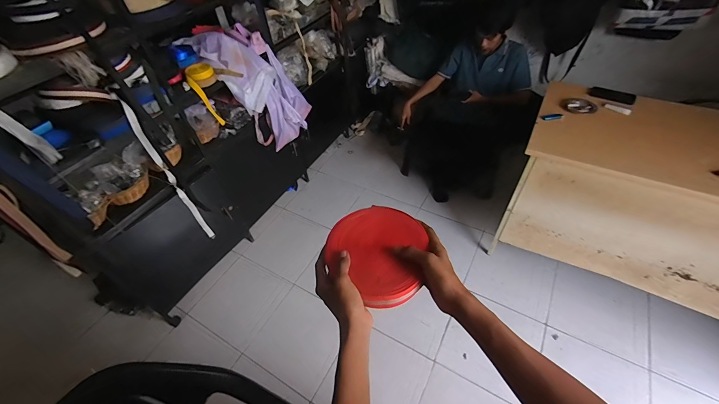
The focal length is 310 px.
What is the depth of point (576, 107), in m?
1.320
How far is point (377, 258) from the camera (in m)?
0.495
